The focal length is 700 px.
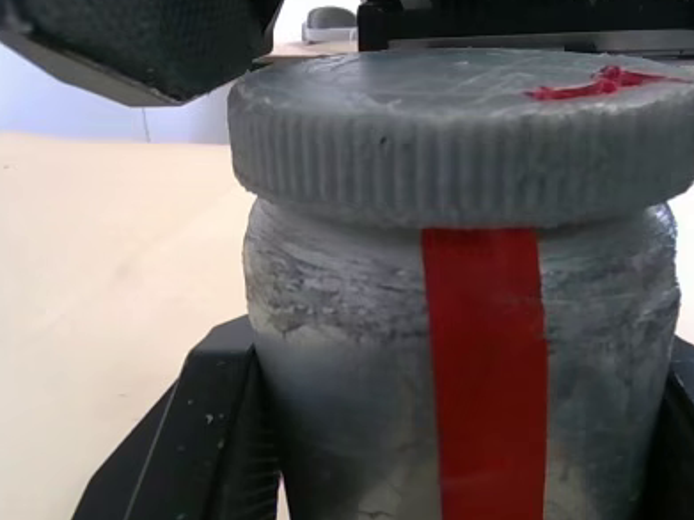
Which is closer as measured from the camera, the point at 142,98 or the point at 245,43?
the point at 142,98

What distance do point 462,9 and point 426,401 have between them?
3.31 inches

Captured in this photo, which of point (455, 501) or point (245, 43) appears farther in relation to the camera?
point (245, 43)

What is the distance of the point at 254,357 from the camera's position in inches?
3.07

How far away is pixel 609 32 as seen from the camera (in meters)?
0.115

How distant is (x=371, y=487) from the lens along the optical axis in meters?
0.068

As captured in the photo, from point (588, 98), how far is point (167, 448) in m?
0.050

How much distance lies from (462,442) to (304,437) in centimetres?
1.8

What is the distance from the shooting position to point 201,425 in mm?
70

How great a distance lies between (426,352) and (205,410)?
0.025m

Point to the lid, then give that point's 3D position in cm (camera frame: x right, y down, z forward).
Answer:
(467, 133), at (1.0, -1.0, 5.5)

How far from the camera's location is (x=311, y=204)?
6.2 cm

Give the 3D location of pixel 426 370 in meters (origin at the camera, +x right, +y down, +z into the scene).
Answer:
(0.007, 0.010, 0.061)

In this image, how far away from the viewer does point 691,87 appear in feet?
0.202

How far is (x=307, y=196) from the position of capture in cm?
6.2

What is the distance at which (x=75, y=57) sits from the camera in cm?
6.5

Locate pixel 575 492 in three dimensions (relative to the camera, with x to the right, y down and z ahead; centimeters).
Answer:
(2.2, 2.2, 6.5)
